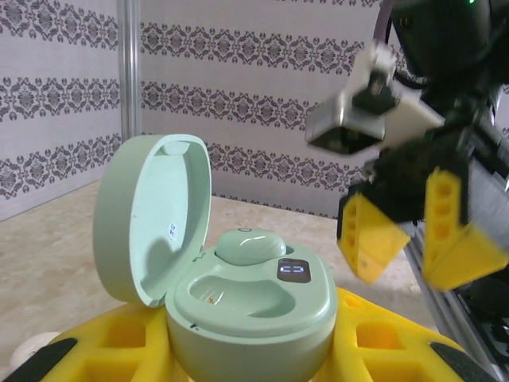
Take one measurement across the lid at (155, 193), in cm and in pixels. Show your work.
Physical size ≈ 4.3 cm
Edge pixels: (137, 300), (165, 135)
Apparent size = √((165 - 137)² + (300 - 135)²) = 167 px
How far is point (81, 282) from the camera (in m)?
0.416
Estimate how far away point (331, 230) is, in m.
0.646
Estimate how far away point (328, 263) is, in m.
0.528
